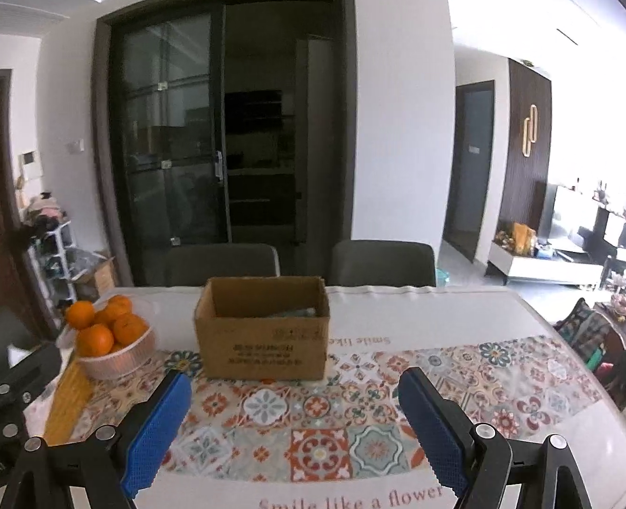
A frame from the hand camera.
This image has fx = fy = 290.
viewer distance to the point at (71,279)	5ft.
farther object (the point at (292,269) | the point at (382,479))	The point at (292,269).
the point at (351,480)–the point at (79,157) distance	7ft.
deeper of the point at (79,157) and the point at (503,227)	The point at (503,227).
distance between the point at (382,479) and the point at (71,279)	7ft.
